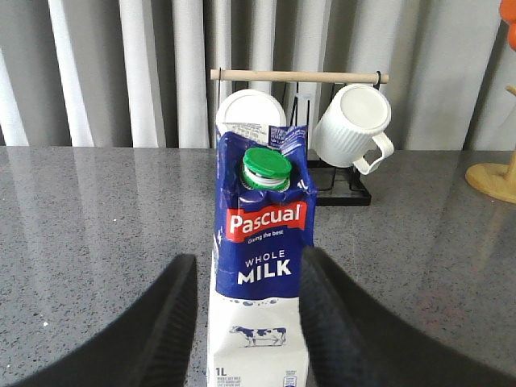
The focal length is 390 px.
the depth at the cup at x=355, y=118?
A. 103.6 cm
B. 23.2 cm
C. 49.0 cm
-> C
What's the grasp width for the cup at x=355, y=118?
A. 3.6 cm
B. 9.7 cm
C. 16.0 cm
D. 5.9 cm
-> B
